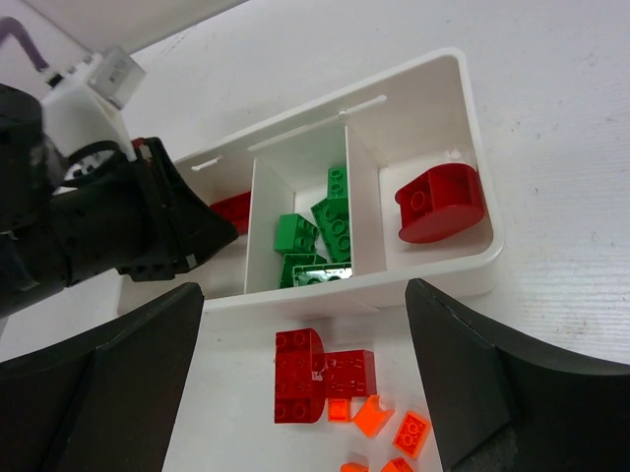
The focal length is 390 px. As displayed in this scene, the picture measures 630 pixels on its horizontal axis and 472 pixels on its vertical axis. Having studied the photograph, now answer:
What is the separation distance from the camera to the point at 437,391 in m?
0.113

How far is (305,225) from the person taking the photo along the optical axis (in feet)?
1.080

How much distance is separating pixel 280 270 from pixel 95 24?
694mm

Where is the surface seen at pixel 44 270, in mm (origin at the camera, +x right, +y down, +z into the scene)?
(-145, 17, 206)

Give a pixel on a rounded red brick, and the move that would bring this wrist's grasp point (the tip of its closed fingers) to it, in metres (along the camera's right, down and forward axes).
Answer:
[442,202], offset (0.085, -0.043, 0.098)

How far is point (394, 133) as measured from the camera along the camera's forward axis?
11.38 inches

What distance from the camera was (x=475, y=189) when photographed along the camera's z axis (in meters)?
0.241

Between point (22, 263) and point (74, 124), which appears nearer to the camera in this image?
point (22, 263)

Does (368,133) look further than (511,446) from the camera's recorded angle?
Yes

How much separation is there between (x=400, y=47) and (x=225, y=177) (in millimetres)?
214

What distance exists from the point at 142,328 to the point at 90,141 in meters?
0.197

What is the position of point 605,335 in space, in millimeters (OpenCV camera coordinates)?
(168, 57, 224)

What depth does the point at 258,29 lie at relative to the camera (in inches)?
20.88

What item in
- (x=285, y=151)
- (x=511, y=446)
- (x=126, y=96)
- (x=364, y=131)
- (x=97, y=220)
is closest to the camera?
(x=511, y=446)

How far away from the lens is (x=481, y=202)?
23.8 cm

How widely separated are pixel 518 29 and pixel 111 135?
32.8 cm

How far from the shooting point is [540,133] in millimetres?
284

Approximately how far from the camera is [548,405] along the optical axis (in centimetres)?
5.8
